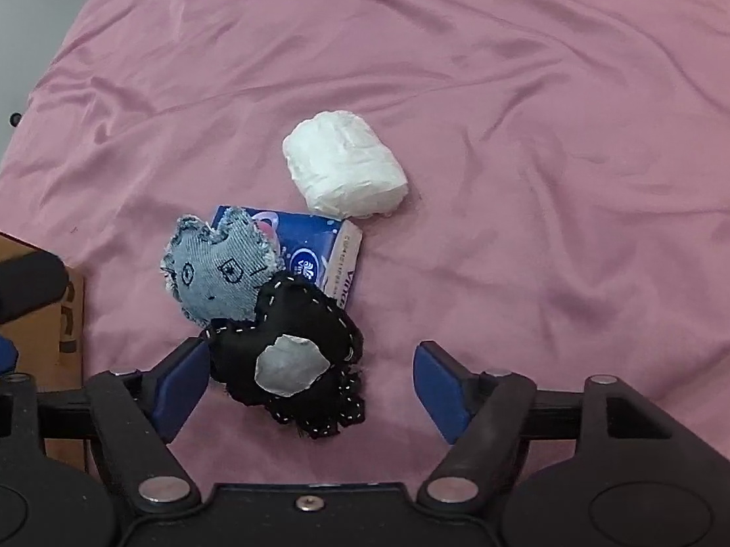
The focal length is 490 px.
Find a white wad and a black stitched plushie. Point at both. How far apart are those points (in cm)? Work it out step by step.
White wad: at (345, 173), depth ≈ 18.9 cm
Black stitched plushie: at (296, 356), depth ≈ 16.8 cm
Gap across the image ≈ 6.9 cm
Depth gap = 18.9 - 16.8 = 2.1 cm
Total distance = sqrt(gap across the image^2 + depth gap^2) = sqrt(6.9^2 + 2.1^2) = 7.2 cm
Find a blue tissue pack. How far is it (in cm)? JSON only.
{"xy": [317, 251], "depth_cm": 19.7}
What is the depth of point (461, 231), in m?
0.192
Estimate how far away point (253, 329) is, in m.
0.169
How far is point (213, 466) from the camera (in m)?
0.208
